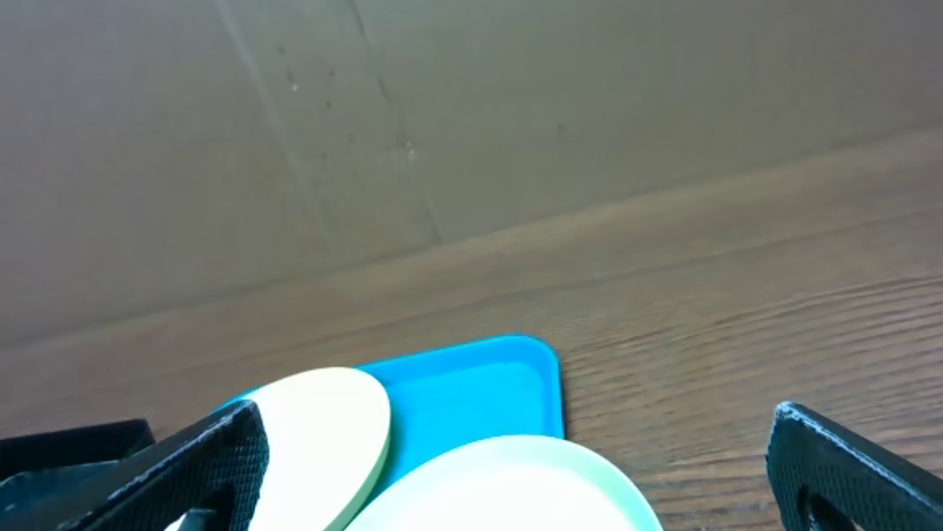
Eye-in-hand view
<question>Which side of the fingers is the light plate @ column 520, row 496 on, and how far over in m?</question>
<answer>0.002 metres to the right</answer>
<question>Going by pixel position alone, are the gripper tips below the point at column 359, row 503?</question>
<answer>no</answer>
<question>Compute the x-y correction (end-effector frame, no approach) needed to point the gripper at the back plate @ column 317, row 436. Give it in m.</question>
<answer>0.148 metres to the left; 0.226 metres down</answer>
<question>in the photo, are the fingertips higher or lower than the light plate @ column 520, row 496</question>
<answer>higher</answer>
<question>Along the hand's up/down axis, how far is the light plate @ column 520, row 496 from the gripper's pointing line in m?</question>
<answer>0.174 metres down</answer>
